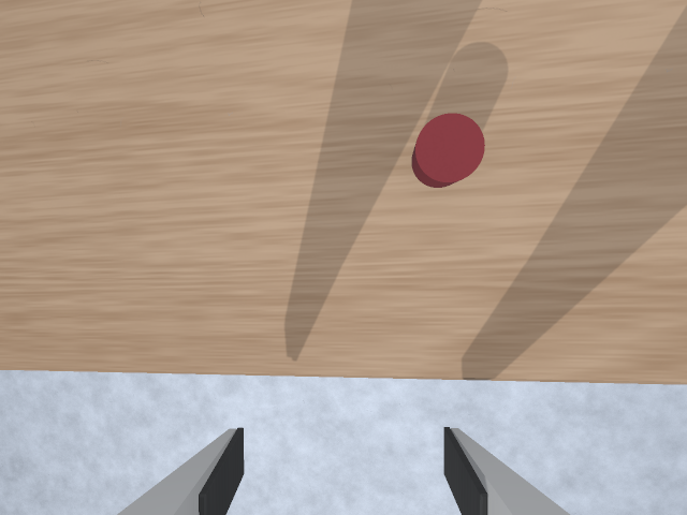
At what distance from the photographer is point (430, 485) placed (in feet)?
2.613

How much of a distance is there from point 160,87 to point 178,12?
0.094 feet

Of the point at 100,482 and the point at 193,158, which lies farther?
the point at 100,482

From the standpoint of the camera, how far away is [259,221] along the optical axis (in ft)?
0.463

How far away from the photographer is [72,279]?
15.8cm

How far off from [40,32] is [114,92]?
4.1 cm

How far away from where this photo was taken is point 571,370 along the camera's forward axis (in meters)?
0.131

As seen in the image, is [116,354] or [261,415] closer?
[116,354]

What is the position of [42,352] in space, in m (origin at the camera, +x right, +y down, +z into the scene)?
(-0.143, 0.045, 0.165)

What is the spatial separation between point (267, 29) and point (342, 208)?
72 mm

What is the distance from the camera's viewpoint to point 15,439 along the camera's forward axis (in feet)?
3.146

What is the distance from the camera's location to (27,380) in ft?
3.037

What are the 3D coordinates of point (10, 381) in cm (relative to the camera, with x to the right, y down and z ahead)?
(-89.6, 33.3, 93.5)

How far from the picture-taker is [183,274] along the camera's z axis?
0.489 ft

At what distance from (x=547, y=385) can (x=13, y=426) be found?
1.367m

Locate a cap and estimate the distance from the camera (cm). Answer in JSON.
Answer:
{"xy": [448, 150], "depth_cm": 10.2}

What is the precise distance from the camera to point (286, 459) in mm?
843

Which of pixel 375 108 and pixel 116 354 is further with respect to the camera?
pixel 116 354
